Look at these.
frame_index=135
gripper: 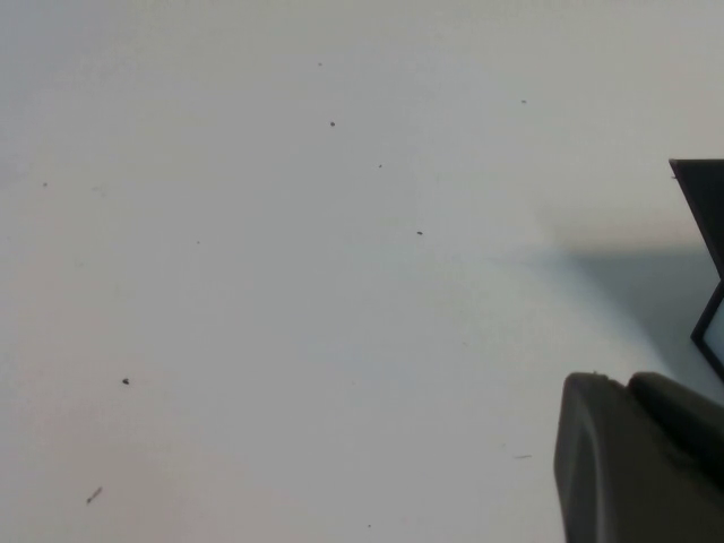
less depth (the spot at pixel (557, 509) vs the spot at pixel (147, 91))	The spot at pixel (557, 509)
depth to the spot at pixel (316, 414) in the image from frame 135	296 mm
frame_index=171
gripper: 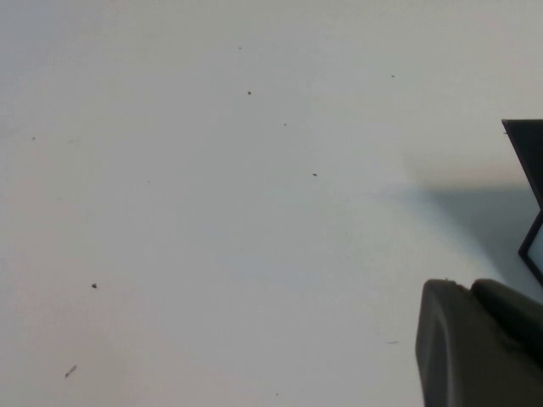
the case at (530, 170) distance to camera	294 mm
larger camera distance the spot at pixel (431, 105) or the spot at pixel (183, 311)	The spot at pixel (431, 105)
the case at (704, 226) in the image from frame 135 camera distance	293 mm
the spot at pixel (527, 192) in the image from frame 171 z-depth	377 mm
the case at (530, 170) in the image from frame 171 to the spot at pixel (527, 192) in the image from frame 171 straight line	92 mm
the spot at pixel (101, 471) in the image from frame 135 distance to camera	274 mm
